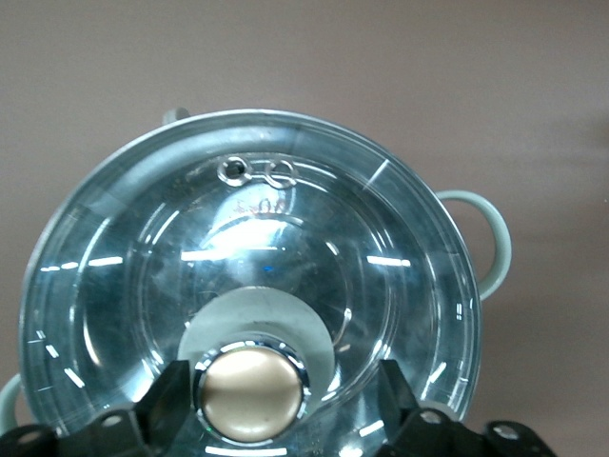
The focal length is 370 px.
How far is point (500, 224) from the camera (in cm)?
20.5
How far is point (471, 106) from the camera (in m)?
0.329
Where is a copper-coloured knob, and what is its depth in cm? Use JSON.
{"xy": [249, 392], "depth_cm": 14.2}
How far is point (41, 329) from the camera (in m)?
0.192
